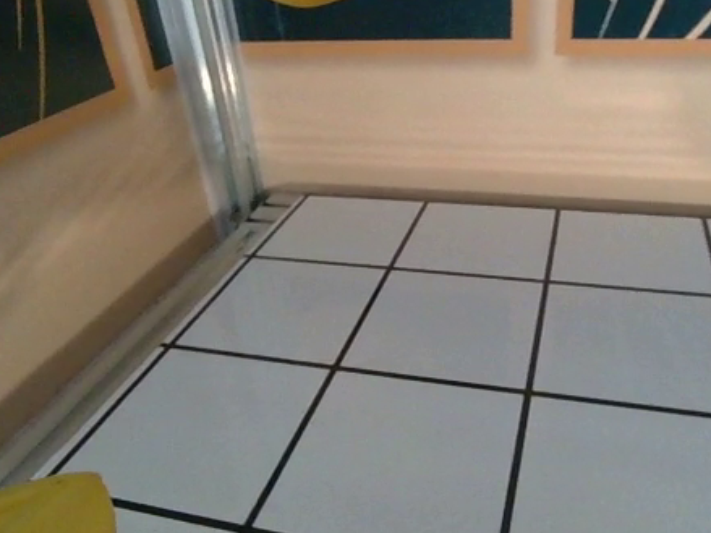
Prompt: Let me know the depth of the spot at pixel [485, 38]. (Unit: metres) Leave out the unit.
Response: 0.455

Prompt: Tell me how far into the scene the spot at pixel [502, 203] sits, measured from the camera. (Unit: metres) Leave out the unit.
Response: 0.508

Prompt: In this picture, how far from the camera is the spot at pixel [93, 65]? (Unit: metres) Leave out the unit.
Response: 0.430

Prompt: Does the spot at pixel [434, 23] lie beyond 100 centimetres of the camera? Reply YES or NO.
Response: NO

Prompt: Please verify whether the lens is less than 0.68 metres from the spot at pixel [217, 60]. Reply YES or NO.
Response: YES

